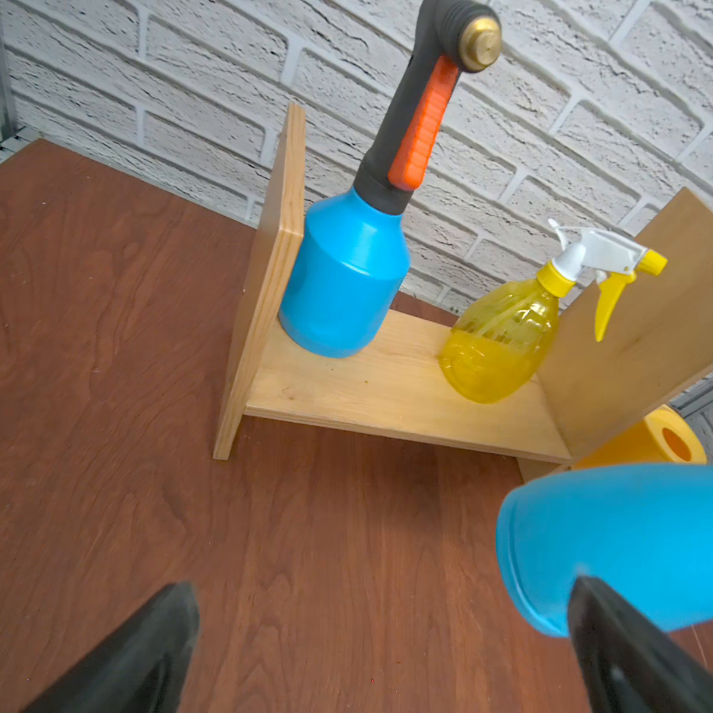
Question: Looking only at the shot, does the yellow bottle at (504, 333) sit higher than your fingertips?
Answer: Yep

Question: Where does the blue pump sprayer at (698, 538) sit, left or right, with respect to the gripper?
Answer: Right

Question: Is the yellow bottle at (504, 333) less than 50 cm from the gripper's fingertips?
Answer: Yep

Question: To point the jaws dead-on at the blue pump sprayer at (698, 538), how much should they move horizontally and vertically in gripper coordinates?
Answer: Right by 12.9 cm, down by 4.6 cm

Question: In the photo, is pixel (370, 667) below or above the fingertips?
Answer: Below

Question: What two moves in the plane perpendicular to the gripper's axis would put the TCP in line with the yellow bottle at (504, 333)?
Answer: Right by 10.7 cm, down by 5.0 cm

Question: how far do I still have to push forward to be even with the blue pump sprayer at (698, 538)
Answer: 5.5 cm

